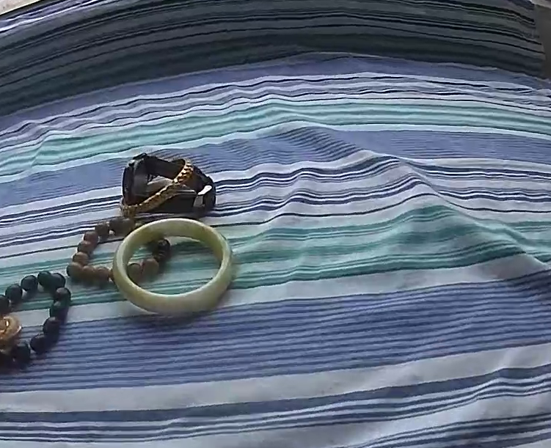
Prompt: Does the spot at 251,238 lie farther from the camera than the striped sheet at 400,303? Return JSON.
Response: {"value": true}

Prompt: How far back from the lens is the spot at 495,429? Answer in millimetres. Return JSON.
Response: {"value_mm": 197}

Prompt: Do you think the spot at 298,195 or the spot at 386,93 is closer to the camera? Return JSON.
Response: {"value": "spot at 298,195"}

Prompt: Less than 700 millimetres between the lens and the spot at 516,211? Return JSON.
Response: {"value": true}

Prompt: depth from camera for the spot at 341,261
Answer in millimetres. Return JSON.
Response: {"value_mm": 294}

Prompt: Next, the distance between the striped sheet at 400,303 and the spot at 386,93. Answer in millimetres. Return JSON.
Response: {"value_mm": 313}

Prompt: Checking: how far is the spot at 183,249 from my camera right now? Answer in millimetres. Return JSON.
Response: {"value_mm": 308}

